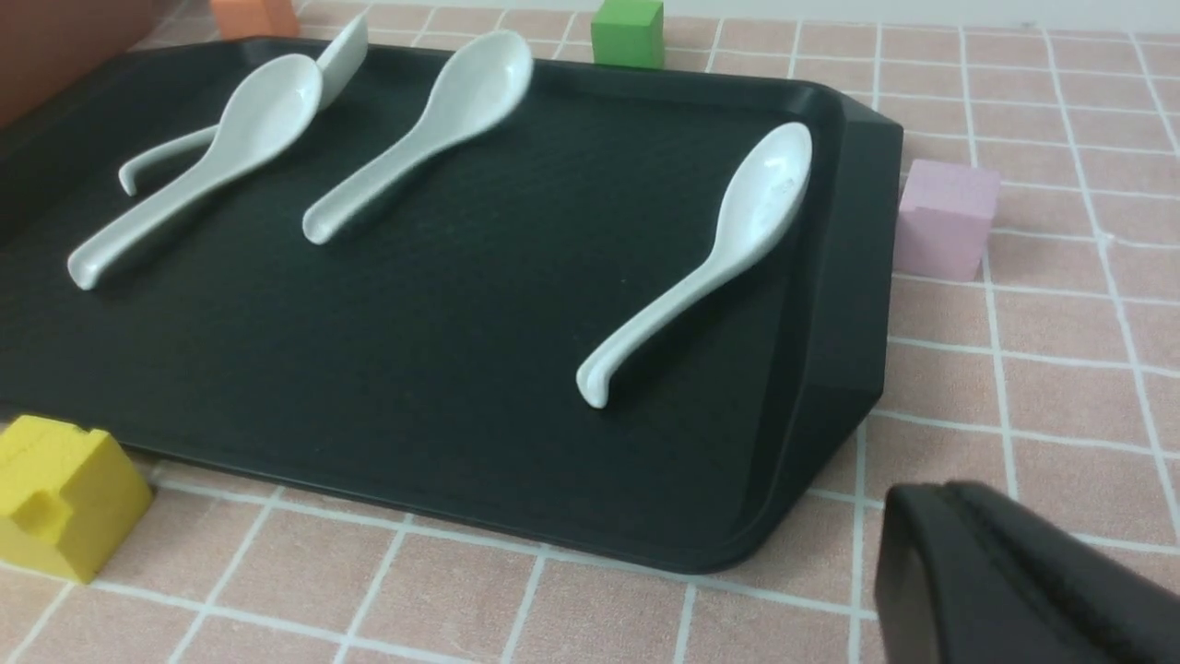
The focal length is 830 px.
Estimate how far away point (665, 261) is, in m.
0.38
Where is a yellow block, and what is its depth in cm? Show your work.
Pixel: (55, 493)
Endpoints: (51, 576), (84, 430)
Size in the image = sqrt((84 - 51)^2 + (576 - 430)^2) = 150 px
True size ≈ 5.0 cm
Distance from the camera = focal length * true size / size in the image = 830 * 5.0 / 150 = 27.7 cm
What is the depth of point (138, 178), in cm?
43.4
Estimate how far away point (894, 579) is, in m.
0.11
